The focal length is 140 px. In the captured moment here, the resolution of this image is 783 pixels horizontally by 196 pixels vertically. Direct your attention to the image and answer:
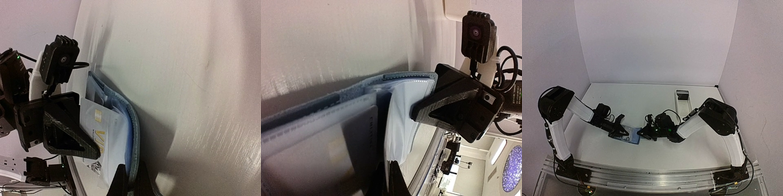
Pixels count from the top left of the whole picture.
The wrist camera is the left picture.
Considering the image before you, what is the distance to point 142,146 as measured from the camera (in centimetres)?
9.9

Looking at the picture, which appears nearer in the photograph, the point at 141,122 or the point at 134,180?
the point at 134,180

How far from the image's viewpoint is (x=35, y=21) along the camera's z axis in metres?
0.39

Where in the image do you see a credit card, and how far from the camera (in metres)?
(97,133), 0.131 metres

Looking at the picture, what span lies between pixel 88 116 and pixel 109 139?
0.03 m

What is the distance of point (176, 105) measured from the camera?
0.244 ft

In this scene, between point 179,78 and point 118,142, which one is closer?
point 179,78

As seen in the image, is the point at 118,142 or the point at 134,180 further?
the point at 118,142

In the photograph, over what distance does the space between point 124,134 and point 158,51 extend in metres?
0.06

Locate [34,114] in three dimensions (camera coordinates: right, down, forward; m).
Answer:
(-0.105, 0.019, 0.134)

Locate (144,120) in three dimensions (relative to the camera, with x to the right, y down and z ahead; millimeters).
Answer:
(12, 16, 98)

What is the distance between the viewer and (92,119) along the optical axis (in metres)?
0.13

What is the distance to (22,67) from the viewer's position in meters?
0.17

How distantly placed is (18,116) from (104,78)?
4.49 inches

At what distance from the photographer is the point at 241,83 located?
0.04 metres

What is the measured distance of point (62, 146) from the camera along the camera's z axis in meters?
0.15

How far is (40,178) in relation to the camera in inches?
12.24

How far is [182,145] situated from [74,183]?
0.39 metres
